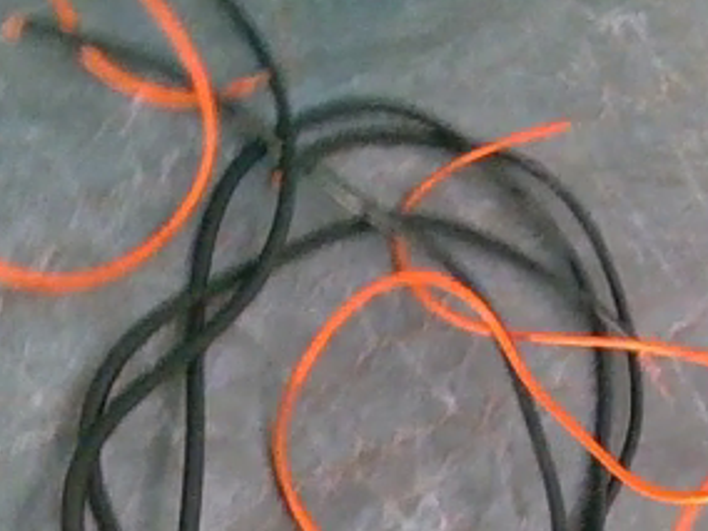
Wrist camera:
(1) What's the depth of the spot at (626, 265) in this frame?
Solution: 10.2 in
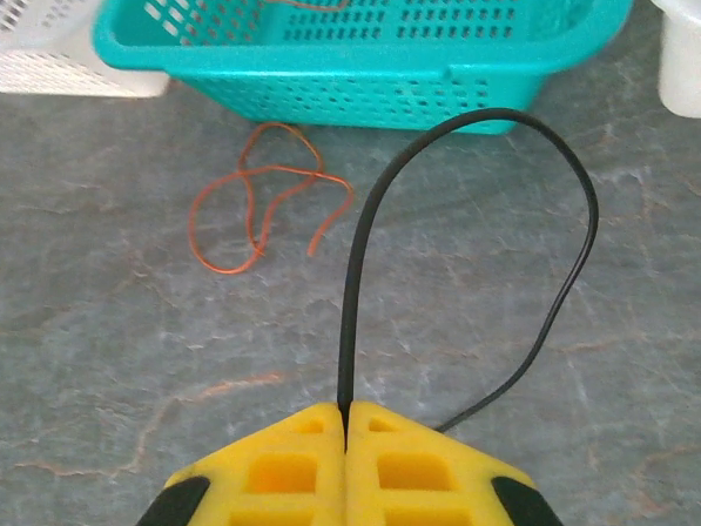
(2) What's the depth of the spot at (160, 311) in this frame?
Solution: 12.0 in
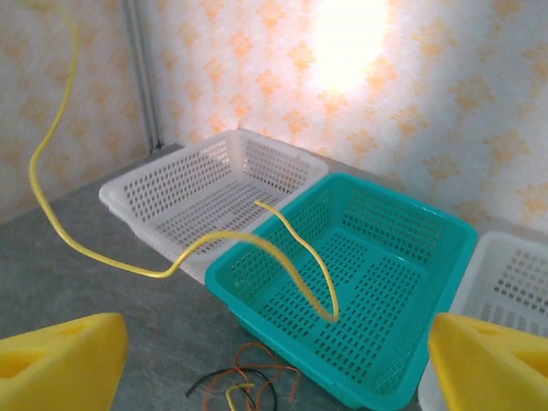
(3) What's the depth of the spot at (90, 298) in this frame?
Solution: 19.7 in
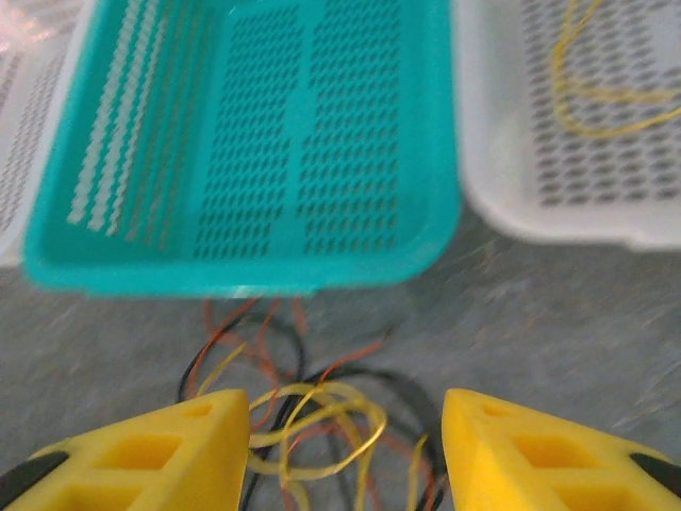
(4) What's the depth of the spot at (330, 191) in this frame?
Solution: 12.6 in
